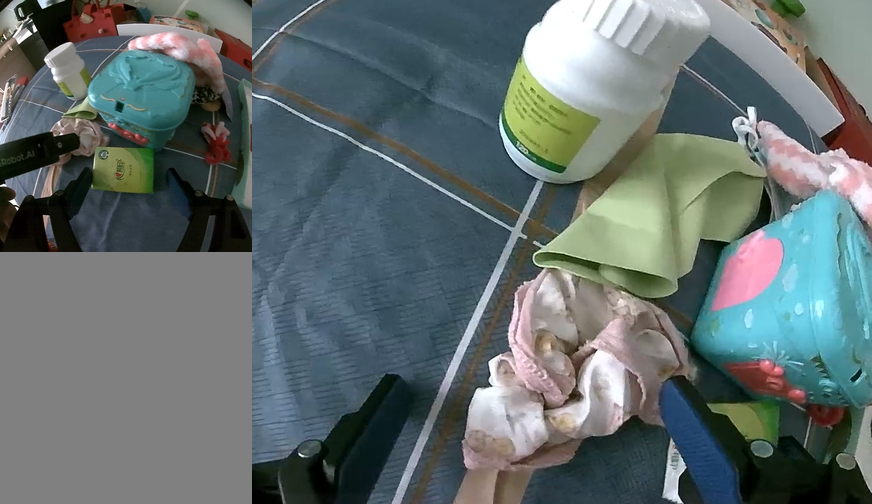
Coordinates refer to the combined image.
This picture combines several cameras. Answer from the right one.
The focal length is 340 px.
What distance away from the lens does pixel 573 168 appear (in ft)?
0.486

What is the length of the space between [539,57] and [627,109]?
3.6 centimetres

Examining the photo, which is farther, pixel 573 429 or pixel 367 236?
pixel 367 236

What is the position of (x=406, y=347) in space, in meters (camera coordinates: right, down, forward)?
(-0.058, 0.035, 0.114)

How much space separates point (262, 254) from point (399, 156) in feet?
0.249

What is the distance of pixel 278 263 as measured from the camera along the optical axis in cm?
10.3

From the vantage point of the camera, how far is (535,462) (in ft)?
0.338

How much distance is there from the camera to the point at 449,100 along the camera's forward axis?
0.519 feet

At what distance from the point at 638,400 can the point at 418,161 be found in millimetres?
135

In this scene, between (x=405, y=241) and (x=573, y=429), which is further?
(x=405, y=241)

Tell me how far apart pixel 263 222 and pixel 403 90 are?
9.6 centimetres

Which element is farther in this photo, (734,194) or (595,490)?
(734,194)

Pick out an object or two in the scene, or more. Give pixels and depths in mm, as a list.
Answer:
- crumpled pink cloth (562, 370): 106 mm
- white pill bottle (600, 67): 99 mm
- green cloth (650, 215): 151 mm

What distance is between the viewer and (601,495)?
11.7 cm

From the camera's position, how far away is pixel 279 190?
11.1 cm

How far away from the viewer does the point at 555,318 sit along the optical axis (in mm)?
115

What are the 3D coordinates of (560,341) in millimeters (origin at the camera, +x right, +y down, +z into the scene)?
(0, 30, 112)

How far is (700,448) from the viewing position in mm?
78
